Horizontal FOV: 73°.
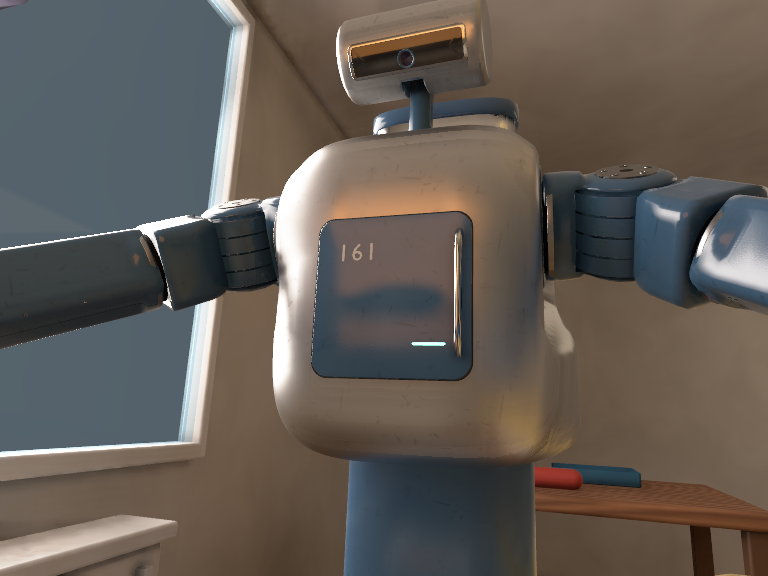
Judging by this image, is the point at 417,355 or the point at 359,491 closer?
the point at 417,355

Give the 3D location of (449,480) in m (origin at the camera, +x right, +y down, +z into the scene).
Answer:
(0.092, 0.271, 0.736)

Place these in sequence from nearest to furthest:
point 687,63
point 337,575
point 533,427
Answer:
1. point 533,427
2. point 687,63
3. point 337,575

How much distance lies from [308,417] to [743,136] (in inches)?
129.24

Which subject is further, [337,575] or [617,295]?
[617,295]

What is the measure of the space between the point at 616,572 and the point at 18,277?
148.69 inches

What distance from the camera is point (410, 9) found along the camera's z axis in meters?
0.69

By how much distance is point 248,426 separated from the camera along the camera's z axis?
2.03m

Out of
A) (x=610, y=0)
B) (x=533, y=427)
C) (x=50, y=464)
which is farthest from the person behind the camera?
(x=610, y=0)

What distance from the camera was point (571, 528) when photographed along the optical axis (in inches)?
135.23

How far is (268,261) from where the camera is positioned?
2.384 feet

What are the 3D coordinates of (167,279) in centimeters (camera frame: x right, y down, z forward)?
(-27.1, -1.1, 65.5)

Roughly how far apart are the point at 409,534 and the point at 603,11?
2.13m

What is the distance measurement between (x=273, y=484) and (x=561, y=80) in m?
2.27

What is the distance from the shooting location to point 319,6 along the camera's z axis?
2.11 meters

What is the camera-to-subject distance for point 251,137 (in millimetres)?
2109

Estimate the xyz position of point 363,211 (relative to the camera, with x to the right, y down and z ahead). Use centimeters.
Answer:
(-2.4, -8.8, 60.5)

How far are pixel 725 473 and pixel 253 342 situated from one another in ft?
9.99

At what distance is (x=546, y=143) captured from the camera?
308.4 cm

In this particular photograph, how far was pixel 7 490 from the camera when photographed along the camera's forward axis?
44.16 inches

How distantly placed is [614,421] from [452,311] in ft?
11.22

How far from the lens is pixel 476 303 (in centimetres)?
54.5

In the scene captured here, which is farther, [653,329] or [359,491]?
[653,329]
